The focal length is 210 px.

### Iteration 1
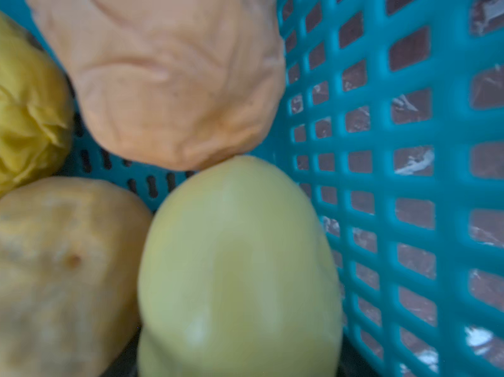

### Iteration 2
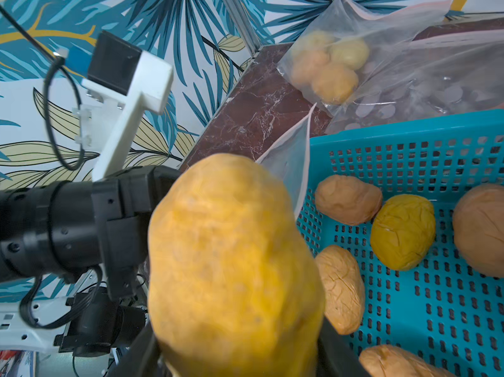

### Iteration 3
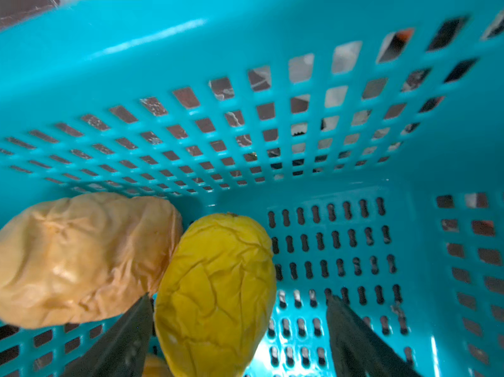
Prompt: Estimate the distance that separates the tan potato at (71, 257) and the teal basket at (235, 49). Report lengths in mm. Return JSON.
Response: {"answer_mm": 93}

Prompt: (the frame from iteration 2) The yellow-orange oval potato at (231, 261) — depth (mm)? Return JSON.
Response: {"answer_mm": 62}

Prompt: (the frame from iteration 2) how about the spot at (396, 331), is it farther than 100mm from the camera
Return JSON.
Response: {"answer": true}

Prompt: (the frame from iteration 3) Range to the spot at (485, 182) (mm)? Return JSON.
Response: {"answer_mm": 90}

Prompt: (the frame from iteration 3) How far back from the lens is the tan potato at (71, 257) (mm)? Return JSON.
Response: {"answer_mm": 79}

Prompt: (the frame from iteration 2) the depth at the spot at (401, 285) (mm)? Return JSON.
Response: {"answer_mm": 268}

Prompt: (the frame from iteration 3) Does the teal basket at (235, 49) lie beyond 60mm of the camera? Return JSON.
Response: {"answer": false}

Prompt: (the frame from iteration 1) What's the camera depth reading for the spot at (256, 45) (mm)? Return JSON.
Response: {"answer_mm": 60}

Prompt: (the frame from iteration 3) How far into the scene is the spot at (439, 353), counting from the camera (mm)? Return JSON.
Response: {"answer_mm": 118}

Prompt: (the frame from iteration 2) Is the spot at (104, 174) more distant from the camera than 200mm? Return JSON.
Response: {"answer": false}

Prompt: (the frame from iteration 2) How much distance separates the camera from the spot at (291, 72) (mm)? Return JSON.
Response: {"answer_mm": 486}

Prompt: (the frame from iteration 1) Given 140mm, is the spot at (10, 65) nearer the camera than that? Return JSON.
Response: {"answer": true}

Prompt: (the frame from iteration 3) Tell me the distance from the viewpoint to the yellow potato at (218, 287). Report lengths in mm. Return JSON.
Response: {"answer_mm": 91}

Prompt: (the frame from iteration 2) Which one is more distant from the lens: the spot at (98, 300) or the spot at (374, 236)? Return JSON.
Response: {"answer": "spot at (98, 300)"}

